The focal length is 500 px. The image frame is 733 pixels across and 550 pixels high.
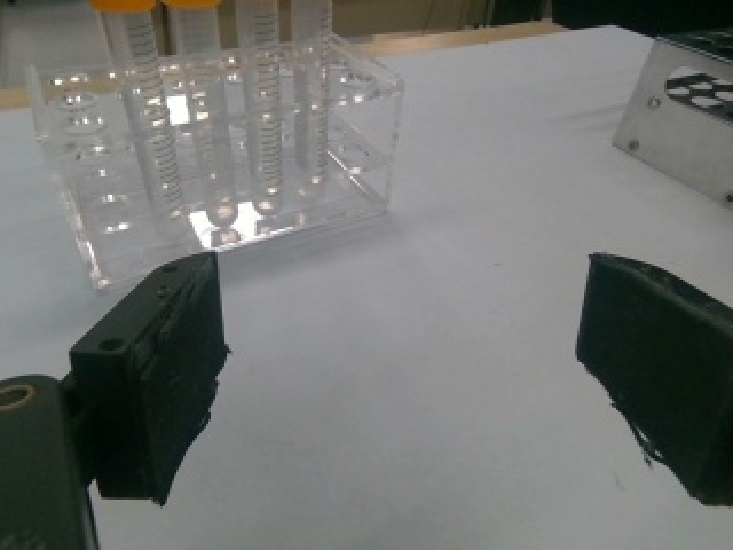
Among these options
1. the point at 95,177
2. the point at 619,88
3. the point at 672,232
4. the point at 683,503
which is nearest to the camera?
the point at 683,503

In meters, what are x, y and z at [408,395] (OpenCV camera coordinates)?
(0.016, 0.045, 0.189)

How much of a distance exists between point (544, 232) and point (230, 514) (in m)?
0.21

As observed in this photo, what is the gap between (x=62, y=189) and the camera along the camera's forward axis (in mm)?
183

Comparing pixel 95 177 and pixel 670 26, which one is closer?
pixel 95 177

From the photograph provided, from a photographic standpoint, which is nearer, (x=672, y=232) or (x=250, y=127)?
(x=250, y=127)

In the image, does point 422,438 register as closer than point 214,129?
Yes

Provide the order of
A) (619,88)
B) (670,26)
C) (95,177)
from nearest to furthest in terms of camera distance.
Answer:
(95,177)
(619,88)
(670,26)

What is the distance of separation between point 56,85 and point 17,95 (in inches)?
10.70

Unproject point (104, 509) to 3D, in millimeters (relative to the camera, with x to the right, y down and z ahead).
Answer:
(-80, 71, 147)

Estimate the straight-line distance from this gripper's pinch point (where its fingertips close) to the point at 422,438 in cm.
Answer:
8.5

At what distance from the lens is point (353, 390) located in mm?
188

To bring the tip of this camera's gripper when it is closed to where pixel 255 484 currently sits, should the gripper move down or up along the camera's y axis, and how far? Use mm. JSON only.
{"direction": "down", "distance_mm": 65}

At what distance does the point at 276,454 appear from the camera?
0.545 feet

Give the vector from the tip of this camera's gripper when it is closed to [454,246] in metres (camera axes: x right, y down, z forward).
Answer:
(0.040, -0.017, 0.149)

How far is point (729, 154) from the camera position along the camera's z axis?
29.7cm

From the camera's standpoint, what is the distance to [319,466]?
0.17 metres

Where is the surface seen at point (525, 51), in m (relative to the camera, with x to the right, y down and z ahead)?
(0.162, -0.228, 0.510)

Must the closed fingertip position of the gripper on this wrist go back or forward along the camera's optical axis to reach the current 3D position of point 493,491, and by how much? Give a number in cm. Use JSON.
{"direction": "forward", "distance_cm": 5.1}

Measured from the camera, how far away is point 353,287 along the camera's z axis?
0.759 feet

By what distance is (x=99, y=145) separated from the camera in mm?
182

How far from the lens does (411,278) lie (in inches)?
9.44

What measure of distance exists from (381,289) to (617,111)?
0.30 metres

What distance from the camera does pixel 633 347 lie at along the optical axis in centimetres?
8.5

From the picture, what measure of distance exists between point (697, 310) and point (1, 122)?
410 millimetres

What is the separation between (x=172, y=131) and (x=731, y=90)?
0.32 m

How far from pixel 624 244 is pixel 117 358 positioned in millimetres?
271
